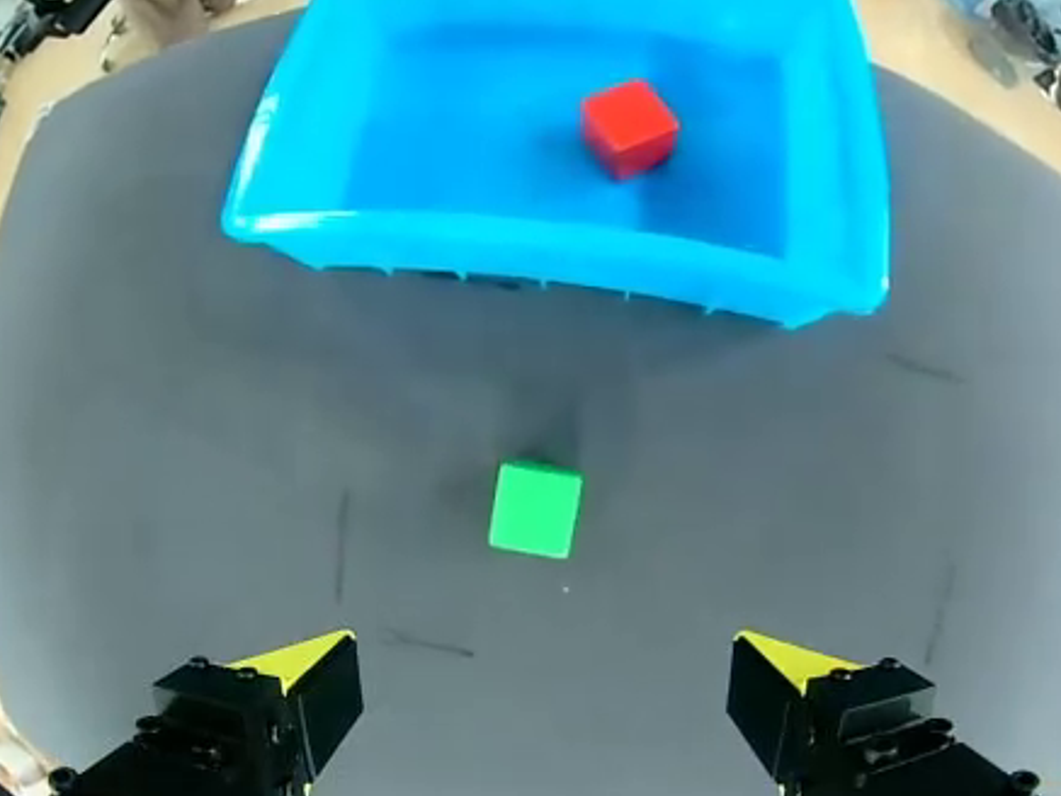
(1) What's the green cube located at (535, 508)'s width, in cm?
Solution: 3.2cm
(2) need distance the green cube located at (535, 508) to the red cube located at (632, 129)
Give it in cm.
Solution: 15.0cm
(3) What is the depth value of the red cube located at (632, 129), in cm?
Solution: 16.7cm
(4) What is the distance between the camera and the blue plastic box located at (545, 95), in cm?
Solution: 19.6cm
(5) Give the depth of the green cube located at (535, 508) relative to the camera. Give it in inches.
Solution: 7.2in
